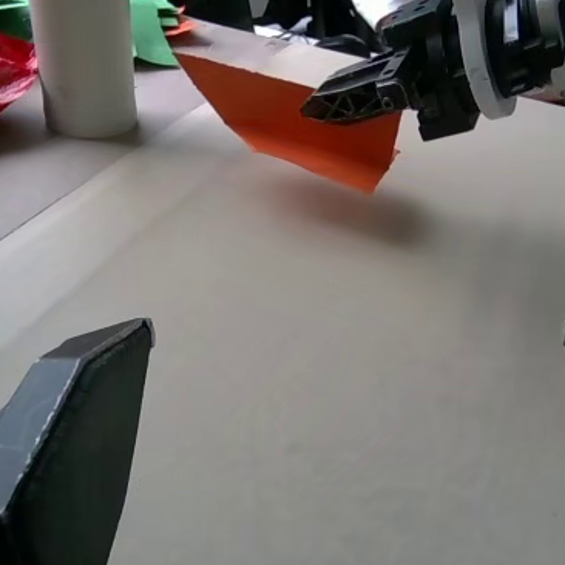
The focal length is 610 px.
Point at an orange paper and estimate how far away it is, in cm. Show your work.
Position in the image: (257, 105)
Edge pixels: (209, 101), (392, 156)
Span in pixels = √((392 - 209)² + (156 - 101)²) = 191 px
True span ≈ 12.6 cm
Distance = focal length · true span / span in pixels = 610 · 12.6 / 191 = 40.2 cm
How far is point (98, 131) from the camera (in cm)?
41.7
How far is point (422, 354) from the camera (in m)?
0.284
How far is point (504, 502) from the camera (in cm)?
22.5
